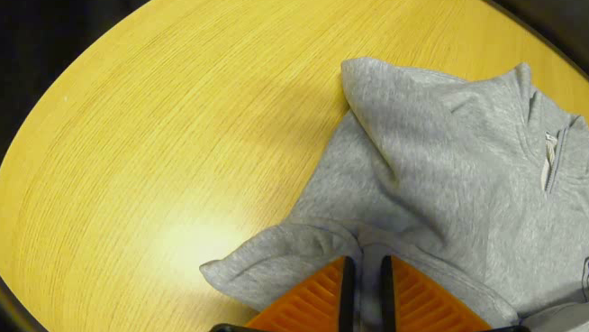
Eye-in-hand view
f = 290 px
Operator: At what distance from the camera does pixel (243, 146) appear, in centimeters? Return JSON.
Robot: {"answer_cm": 20.7}
